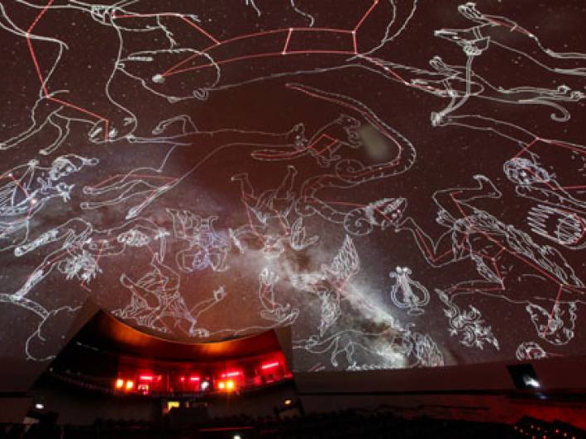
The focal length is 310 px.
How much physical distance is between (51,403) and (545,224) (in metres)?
16.4

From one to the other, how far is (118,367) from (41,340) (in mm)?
7312

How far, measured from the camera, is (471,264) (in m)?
7.82

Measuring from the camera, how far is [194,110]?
494 centimetres

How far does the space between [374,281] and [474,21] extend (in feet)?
23.3

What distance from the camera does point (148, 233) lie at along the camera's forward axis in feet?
26.3

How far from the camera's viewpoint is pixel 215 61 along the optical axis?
414 centimetres

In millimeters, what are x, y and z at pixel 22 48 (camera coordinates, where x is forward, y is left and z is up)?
(3443, 3141, 1991)

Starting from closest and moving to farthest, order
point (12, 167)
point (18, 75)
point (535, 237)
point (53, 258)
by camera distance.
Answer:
point (18, 75), point (12, 167), point (535, 237), point (53, 258)

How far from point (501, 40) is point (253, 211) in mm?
5723

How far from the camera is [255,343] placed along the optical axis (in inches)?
628

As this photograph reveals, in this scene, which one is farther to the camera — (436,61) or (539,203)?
(539,203)

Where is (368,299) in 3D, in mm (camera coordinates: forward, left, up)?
(9906, -2364, -2526)

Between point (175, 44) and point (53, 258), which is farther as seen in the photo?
point (53, 258)

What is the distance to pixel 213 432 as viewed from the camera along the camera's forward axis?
337 inches

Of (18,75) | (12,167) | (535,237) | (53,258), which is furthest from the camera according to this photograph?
(53,258)

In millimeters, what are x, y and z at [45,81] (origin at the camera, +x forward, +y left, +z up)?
(3884, 3229, 1807)

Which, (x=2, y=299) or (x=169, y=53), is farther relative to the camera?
(x=2, y=299)

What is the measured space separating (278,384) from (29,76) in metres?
15.1

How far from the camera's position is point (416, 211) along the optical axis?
718 centimetres

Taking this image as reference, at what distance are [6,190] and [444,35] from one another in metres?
7.47

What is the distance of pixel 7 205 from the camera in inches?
227

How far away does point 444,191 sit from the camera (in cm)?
654
